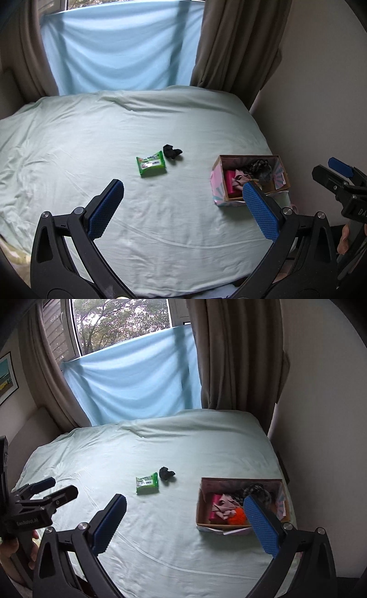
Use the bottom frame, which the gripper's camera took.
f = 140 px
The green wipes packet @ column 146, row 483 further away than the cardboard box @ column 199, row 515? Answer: yes
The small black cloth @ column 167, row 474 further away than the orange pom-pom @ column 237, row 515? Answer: yes
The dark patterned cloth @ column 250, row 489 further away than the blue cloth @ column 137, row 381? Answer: no
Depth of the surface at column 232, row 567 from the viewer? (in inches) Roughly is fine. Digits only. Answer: 13
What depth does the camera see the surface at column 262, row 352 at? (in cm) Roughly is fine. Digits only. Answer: 58
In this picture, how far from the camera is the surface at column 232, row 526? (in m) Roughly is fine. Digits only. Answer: 0.36
